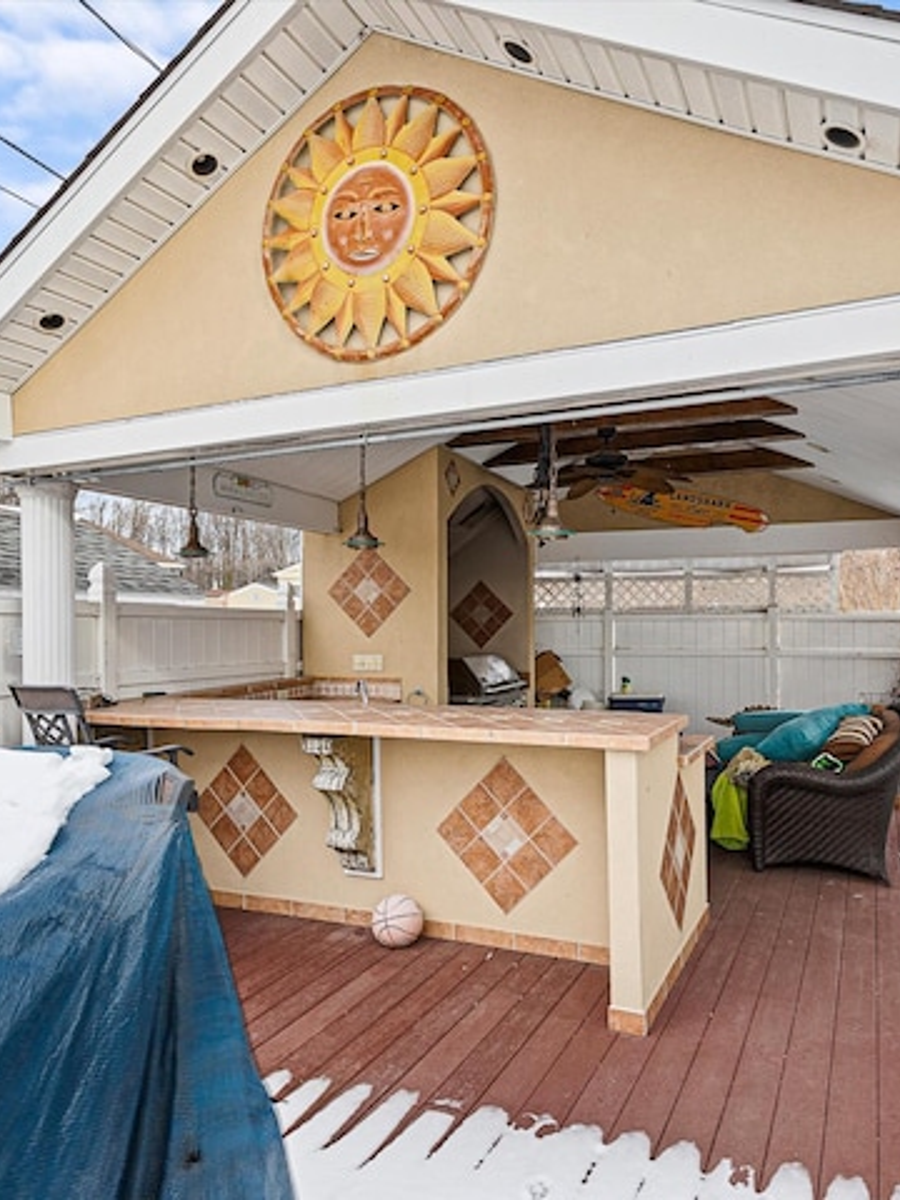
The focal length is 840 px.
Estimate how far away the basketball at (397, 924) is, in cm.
426.2
